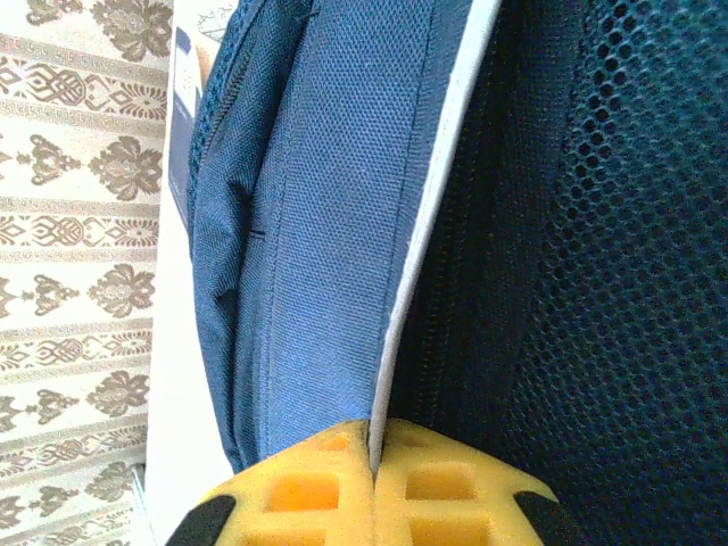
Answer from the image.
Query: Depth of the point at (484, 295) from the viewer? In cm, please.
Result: Estimated at 10.3 cm.
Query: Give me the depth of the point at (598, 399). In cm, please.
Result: Its depth is about 9.3 cm.
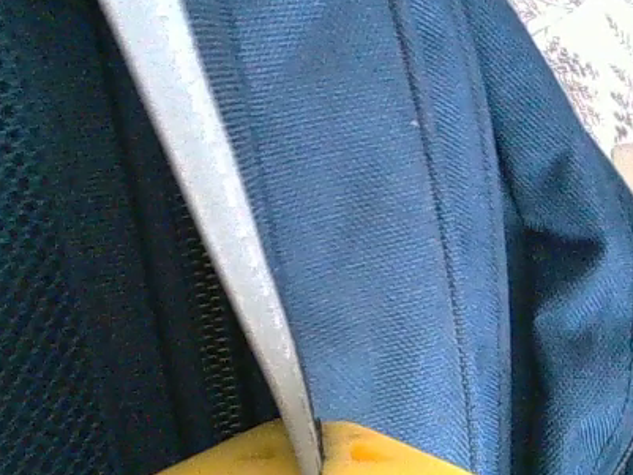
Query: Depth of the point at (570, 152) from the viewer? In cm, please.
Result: Estimated at 13.5 cm.
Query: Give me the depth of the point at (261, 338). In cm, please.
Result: Its depth is about 6.8 cm.
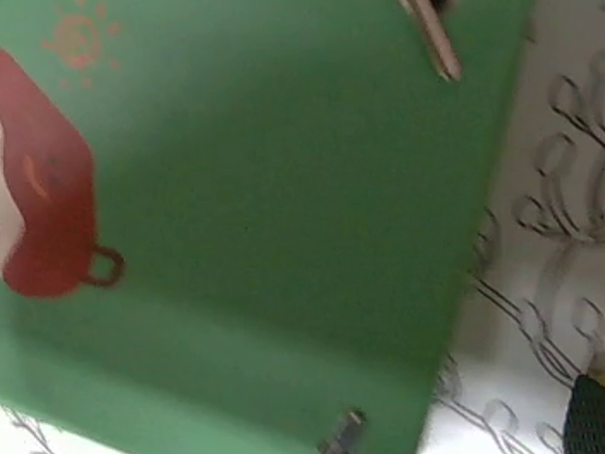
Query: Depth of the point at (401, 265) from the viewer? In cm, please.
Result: Estimated at 7.6 cm.
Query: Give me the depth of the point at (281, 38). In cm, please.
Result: Its depth is about 6.8 cm.
